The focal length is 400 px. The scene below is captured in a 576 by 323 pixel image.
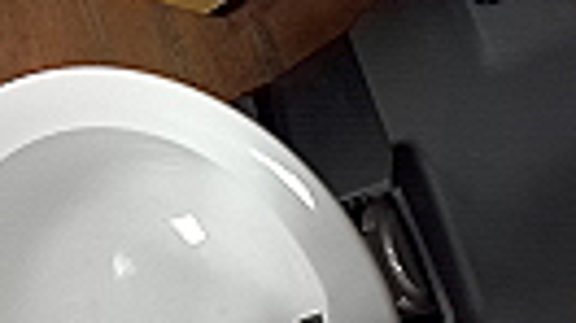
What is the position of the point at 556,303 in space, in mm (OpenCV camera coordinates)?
(258, 137, 381)

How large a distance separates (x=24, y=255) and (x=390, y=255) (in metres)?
0.32

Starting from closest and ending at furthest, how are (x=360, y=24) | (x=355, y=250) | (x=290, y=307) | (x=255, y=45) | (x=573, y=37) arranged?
(x=355, y=250), (x=290, y=307), (x=573, y=37), (x=360, y=24), (x=255, y=45)

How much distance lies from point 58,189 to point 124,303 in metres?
0.06

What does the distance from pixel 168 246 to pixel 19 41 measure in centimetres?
178.7

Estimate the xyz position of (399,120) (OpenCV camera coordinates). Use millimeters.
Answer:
(134, -50, 476)

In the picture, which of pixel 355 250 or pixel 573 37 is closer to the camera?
pixel 355 250

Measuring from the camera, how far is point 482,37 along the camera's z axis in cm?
42.0

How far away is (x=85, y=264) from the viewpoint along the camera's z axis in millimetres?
172

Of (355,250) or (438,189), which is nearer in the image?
(355,250)

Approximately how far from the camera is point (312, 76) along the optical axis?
0.61 metres

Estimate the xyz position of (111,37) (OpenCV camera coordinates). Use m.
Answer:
(-0.575, -0.406, 1.276)

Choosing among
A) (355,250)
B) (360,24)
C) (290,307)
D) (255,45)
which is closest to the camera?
(355,250)

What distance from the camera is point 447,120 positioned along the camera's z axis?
17.48 inches

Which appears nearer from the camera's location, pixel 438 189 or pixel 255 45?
pixel 438 189

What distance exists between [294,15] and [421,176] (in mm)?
562

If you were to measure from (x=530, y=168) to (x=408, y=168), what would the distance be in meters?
0.12

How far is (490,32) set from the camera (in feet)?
1.36

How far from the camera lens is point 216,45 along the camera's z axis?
1.02 m

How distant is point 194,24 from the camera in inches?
41.61

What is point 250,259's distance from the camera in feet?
0.54

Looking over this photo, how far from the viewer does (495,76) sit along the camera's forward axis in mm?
415

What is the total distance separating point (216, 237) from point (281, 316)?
4.2 cm
